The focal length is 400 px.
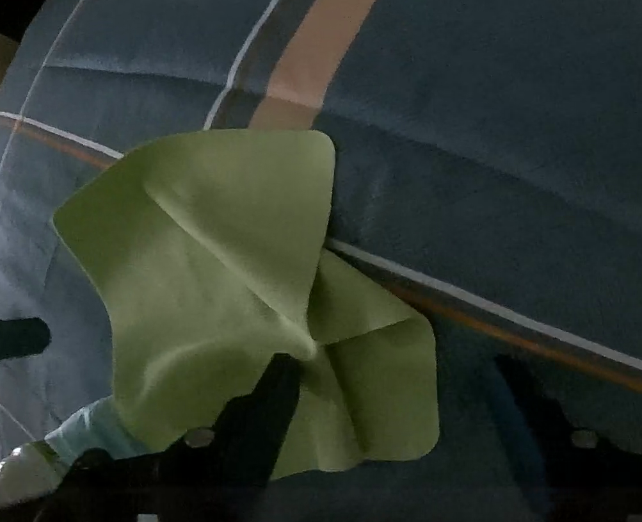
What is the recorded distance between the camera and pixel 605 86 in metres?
0.10

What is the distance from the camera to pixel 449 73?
0.12m

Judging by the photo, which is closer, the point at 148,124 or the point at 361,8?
the point at 361,8

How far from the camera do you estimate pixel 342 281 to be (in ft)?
0.42

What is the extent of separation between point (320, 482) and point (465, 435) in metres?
0.06

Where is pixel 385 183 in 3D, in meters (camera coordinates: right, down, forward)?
(0.021, -0.026, 0.128)

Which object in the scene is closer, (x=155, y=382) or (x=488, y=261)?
(x=488, y=261)

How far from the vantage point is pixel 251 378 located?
0.13m

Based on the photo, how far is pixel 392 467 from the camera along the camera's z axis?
0.12 meters

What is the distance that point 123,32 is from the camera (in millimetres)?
184

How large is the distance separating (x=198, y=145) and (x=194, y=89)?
0.112ft

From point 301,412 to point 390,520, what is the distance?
0.06m

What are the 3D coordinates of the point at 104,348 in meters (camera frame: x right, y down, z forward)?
(-0.110, 0.043, 0.172)

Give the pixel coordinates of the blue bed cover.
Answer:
(541,165)

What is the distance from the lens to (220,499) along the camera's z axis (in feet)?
0.23

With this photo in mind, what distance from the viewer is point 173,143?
0.15 meters

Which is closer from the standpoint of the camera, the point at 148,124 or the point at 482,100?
the point at 482,100

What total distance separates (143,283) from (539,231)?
6.03 inches

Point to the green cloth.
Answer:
(247, 293)
